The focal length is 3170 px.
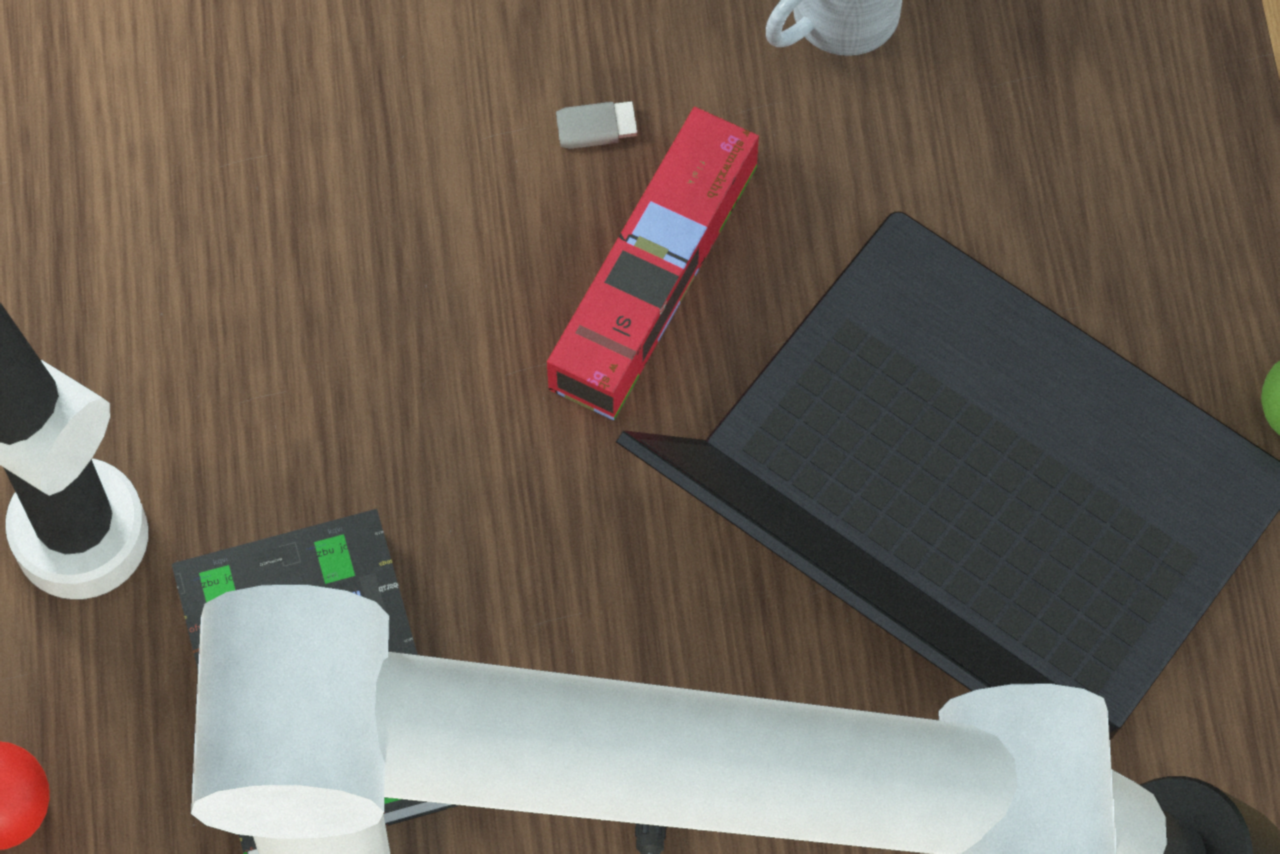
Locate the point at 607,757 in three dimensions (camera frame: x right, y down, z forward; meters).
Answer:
(-0.012, 0.124, 1.189)

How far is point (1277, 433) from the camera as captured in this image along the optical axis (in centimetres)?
197.1

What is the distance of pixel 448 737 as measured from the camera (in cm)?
116.1

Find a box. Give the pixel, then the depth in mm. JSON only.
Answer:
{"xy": [652, 263], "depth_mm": 1968}

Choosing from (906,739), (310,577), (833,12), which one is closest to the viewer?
(906,739)

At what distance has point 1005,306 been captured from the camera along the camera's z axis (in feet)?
6.54

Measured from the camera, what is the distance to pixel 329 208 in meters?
2.03

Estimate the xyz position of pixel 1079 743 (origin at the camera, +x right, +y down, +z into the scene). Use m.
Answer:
(0.177, 0.128, 1.280)

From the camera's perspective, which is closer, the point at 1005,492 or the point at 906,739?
the point at 906,739

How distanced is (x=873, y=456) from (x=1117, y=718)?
0.22 m

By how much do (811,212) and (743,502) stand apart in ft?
0.98

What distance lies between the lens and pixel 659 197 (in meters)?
1.99

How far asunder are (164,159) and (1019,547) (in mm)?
603

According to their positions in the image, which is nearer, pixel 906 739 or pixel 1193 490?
pixel 906 739

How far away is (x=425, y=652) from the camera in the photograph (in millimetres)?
1915

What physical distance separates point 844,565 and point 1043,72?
1.420 ft

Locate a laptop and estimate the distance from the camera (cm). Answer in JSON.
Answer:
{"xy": [982, 477], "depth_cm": 194.6}

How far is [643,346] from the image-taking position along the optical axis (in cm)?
195.7

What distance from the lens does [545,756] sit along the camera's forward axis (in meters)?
1.18
